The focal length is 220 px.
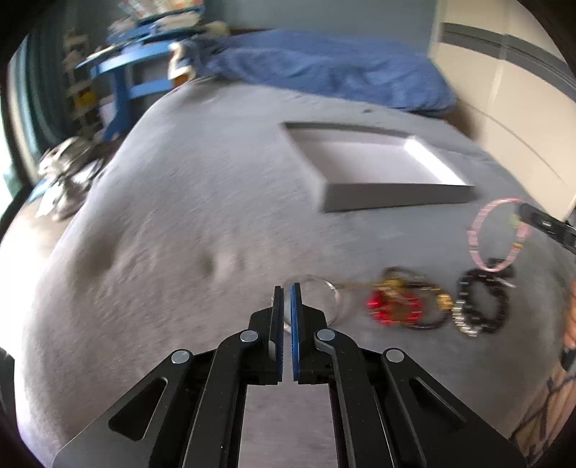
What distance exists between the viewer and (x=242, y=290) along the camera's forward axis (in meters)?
0.162

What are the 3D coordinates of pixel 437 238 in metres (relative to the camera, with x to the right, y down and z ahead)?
(0.178, 0.001, 0.222)

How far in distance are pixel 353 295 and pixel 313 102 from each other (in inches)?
23.93

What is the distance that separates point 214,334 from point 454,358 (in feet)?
0.630

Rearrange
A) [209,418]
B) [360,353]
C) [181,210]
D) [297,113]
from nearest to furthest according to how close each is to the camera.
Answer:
1. [209,418]
2. [360,353]
3. [181,210]
4. [297,113]

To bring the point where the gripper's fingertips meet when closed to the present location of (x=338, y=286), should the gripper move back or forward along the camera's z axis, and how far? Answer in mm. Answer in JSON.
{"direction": "forward", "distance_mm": 42}

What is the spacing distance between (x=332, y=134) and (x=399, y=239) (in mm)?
233

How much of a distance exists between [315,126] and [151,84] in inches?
64.21

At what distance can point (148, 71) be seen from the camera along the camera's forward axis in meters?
1.118

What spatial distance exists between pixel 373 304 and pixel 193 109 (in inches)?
21.61

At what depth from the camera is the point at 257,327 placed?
0.085m

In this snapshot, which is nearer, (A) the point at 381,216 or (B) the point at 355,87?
(A) the point at 381,216

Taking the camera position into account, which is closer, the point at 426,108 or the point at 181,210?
the point at 181,210

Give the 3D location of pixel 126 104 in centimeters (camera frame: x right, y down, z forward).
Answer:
(-125.6, -103.5, 113.5)

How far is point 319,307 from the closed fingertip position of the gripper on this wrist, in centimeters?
3.9

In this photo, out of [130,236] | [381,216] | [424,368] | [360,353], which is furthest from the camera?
[381,216]

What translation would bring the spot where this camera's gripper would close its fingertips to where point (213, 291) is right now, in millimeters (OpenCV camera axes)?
(-56, 6, 27)

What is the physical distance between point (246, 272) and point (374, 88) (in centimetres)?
104.0

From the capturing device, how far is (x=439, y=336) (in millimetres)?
141

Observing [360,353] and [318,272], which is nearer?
[360,353]

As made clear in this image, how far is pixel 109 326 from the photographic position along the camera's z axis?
0.117 m

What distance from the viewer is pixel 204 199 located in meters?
0.226

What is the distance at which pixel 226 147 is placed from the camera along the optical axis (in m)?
0.316

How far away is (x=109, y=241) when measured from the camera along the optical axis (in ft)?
0.544

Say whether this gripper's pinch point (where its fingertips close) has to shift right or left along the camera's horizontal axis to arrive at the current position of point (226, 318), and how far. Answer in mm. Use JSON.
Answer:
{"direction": "left", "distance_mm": 43}

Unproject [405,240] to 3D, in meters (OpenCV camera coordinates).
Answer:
(0.126, 0.002, 0.215)

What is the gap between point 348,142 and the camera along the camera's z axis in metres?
0.368
